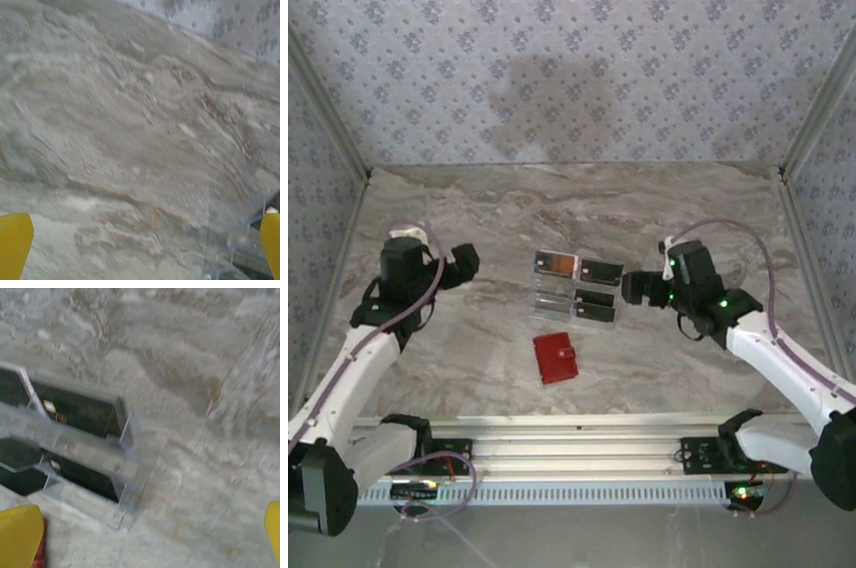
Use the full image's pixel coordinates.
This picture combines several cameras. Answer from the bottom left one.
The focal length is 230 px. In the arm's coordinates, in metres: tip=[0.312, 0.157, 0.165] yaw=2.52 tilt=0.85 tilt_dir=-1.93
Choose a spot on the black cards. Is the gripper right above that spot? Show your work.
Black cards: pixel (78, 411)
Going straight down, the gripper lands at: (196, 515)
Error right in the image ≈ -0.075 m
Error up in the image ≈ 0.079 m
Image right, in the arm's axes = (cos(yaw), sin(yaw)) = (cos(2.52), sin(2.52)) = (-0.813, 0.582)
Image up, in the arm's axes = (-sin(yaw), cos(yaw)) = (-0.582, -0.813)
Move = error right · image right + error up · image up = -0.075 · (-0.813, 0.582) + 0.079 · (-0.582, -0.813) = (0.015, -0.108) m
Target = tip + move = (0.312, 0.157) + (0.015, -0.108) = (0.327, 0.049) m
Length of the move = √(0.015² + (-0.108)²) = 0.109 m
Lined up (within 0.02 m)? 0.109 ≥ 0.02, so no
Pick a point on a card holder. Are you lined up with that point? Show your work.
Card holder: pixel (86, 445)
Going straight down, the gripper lands at: (196, 515)
Error right in the image ≈ -0.127 m
Error up in the image ≈ 0.083 m
Image right, in the arm's axes = (cos(yaw), sin(yaw)) = (cos(2.52), sin(2.52)) = (-0.813, 0.582)
Image up, in the arm's axes = (-sin(yaw), cos(yaw)) = (-0.582, -0.813)
Move = error right · image right + error up · image up = -0.127 · (-0.813, 0.582) + 0.083 · (-0.582, -0.813) = (0.055, -0.141) m
Target = tip + move = (0.312, 0.157) + (0.055, -0.141) = (0.367, 0.016) m
Length of the move = √(0.055² + (-0.141)²) = 0.151 m
Lined up (within 0.02 m)? 0.151 ≥ 0.02, so no
